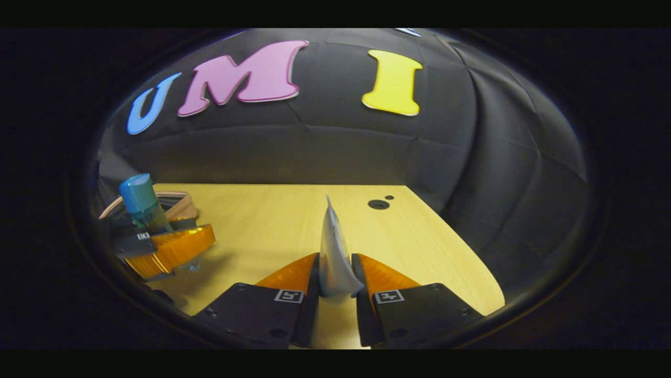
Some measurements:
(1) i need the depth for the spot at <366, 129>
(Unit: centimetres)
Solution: 35.5
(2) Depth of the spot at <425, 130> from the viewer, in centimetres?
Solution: 35.5
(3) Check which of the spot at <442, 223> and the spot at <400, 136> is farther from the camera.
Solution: spot at <400, 136>
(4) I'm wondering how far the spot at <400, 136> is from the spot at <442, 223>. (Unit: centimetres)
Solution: 27.8
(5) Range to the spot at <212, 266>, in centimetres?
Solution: 15.7
